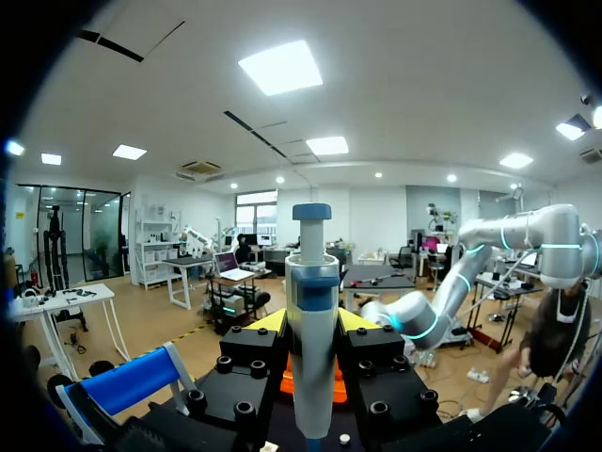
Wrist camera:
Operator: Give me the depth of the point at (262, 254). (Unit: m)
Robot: Its depth is about 5.54 meters.
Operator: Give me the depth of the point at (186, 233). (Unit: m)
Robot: Its depth is about 2.39 meters.
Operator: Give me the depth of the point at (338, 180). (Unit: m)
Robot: Its depth is about 4.86 meters.
